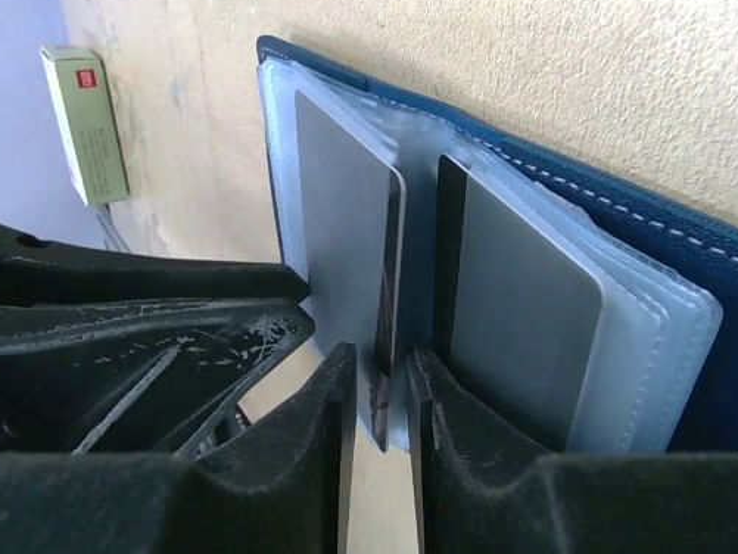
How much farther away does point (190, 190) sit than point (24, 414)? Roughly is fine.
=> Approx. 165 millimetres.
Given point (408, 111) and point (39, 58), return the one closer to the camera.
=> Point (408, 111).
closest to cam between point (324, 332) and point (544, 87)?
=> Point (544, 87).
